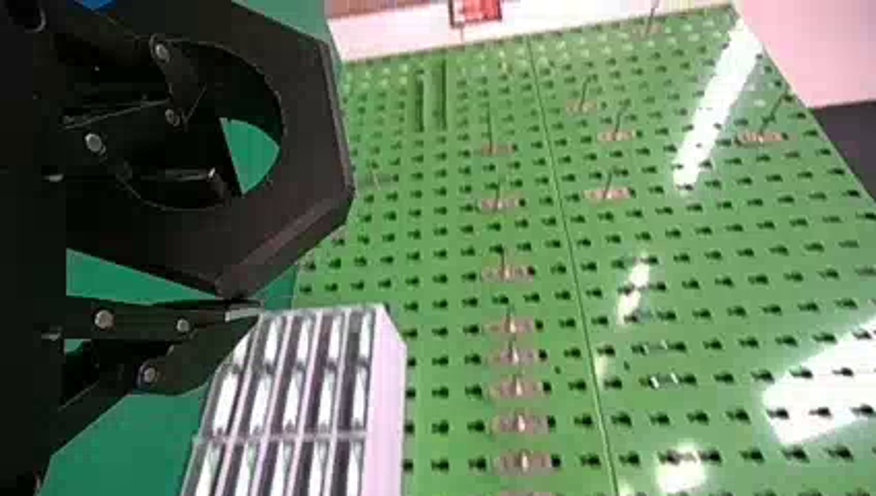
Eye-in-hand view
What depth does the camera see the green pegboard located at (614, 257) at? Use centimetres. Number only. 74.4
